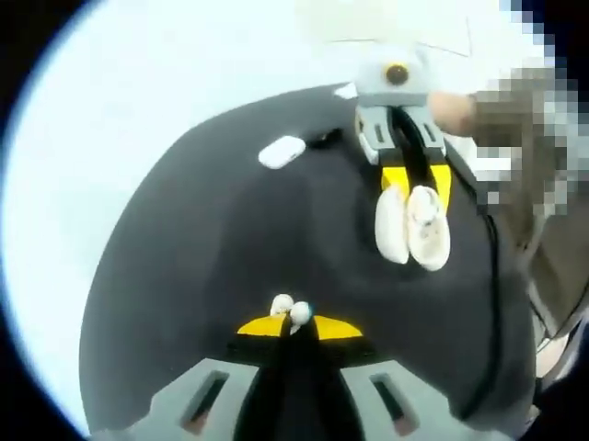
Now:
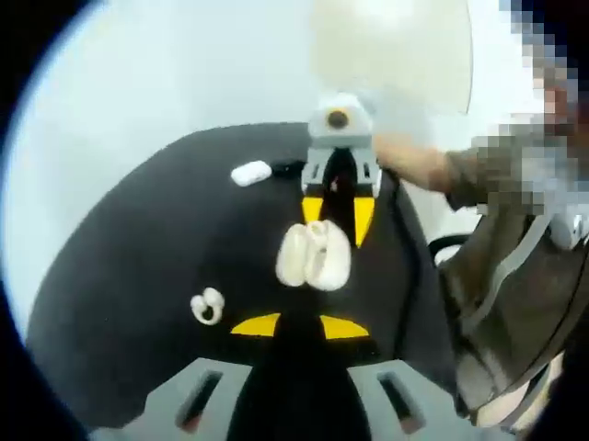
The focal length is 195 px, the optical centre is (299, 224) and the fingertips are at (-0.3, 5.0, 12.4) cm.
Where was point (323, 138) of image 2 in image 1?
[378, 96]
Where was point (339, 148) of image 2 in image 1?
[393, 107]
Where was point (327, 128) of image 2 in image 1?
[384, 84]
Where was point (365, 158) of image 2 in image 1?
[423, 118]
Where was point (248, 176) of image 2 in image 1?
[280, 156]
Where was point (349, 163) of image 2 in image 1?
[407, 124]
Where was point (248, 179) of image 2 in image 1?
[280, 159]
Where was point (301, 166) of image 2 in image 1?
[341, 132]
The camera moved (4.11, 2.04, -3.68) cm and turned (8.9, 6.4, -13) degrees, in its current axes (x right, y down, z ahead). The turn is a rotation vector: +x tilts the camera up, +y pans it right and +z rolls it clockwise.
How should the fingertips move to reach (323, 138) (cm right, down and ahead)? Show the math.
In image 1: (378, 96)
Lens distortion: too large to triangulate
Depth by eye ~ 21.6 cm
Right of the camera ~ 2.9 cm
Down from the camera ~ -10.4 cm
From the fingertips = (right, down, depth) - fingertips = (2.9, -10.4, 21.6) - (-0.3, 5.0, 12.4) = (3.2, -15.4, 9.2) cm
Is that point where the fingertips would close? no
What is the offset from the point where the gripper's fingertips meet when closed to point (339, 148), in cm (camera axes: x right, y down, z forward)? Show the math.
In image 1: (393, 107)
Lens distortion: too large to triangulate
Depth by eye ~ 22.8 cm
Right of the camera ~ 5.0 cm
Down from the camera ~ -9.6 cm
From the fingertips = (right, down, depth) - fingertips = (5.0, -9.6, 22.8) - (-0.3, 5.0, 12.4) = (5.3, -14.6, 10.4) cm
Is that point where the fingertips would close? no
